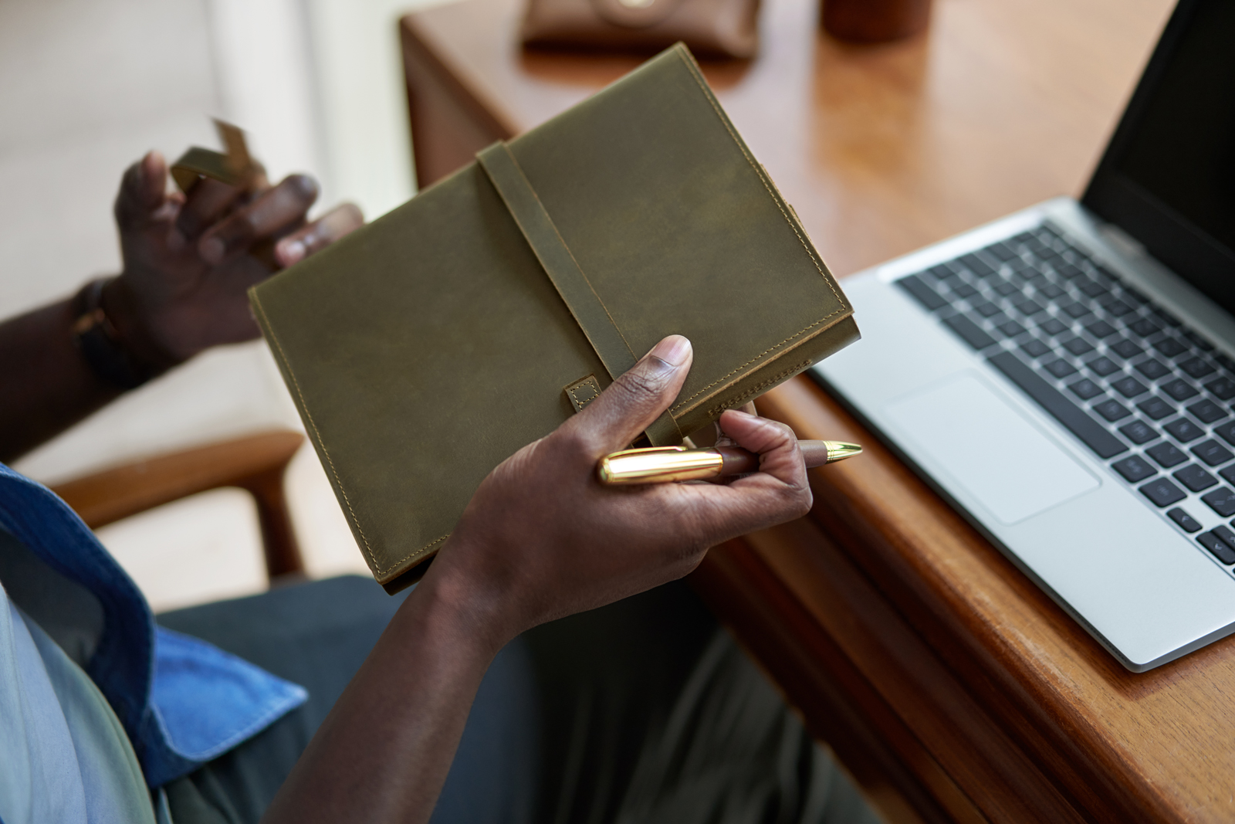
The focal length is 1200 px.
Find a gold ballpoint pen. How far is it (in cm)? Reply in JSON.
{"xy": [705, 461], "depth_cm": 49.5}
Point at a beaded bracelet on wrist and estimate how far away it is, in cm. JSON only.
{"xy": [106, 341], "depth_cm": 73.0}
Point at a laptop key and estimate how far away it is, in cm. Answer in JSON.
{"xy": [1059, 405], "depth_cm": 57.5}
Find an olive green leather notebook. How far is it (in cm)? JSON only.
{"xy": [543, 302], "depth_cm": 54.9}
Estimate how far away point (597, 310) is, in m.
0.537
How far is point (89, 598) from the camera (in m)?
0.609
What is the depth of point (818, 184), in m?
0.721
